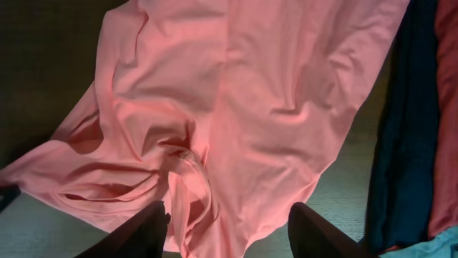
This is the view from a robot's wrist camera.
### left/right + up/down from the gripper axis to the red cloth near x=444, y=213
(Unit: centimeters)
The gripper should go 27 cm right and 14 cm down.

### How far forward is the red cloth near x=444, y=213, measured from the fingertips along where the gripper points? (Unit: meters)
The red cloth near x=444, y=213 is 0.15 m ahead.

